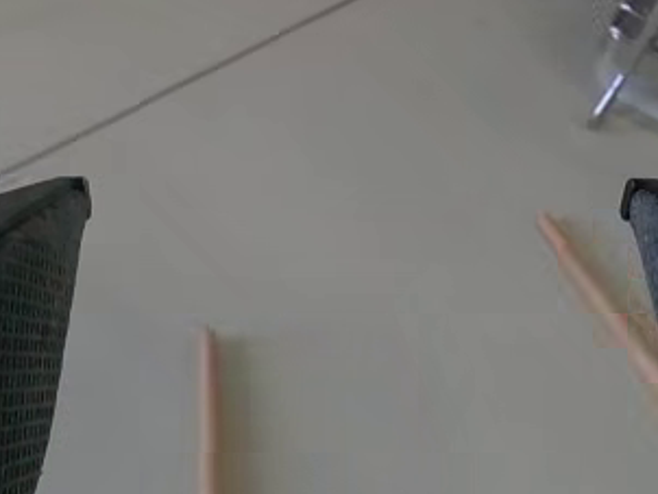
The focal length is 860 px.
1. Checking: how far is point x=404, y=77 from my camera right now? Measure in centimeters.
Around 29.8 cm.
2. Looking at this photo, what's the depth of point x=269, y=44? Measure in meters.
Depth: 0.303 m.
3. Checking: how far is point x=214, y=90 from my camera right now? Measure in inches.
Close to 11.3 in.
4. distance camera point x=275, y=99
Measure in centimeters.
Roughly 28.8 cm from the viewpoint.
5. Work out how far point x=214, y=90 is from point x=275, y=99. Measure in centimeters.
Straight line: 2.1 cm.
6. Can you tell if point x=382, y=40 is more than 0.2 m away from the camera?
yes
